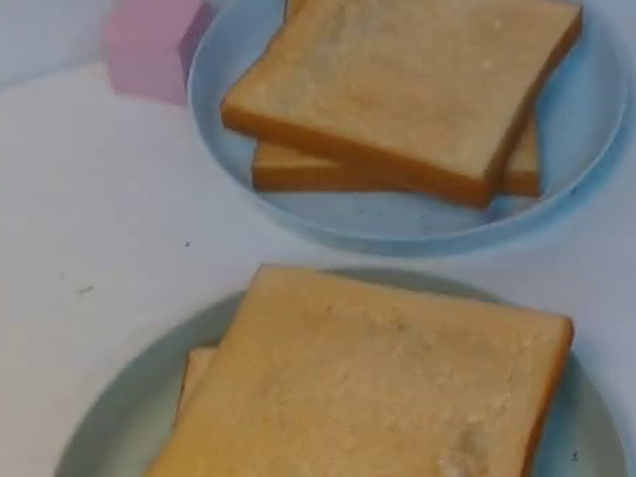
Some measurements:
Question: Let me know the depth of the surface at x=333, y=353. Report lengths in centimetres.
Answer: About 41.1 centimetres from the camera.

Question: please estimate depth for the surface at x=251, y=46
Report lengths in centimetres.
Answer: I'd estimate 55.9 centimetres.

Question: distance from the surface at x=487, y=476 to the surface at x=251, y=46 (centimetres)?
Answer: Somewhere around 25.3 centimetres.

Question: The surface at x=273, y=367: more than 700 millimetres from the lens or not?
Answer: Nope.

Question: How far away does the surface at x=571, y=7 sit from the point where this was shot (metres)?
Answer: Looks like 0.526 metres.

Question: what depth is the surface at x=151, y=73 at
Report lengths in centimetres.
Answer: The camera is 55.3 centimetres from the surface at x=151, y=73.

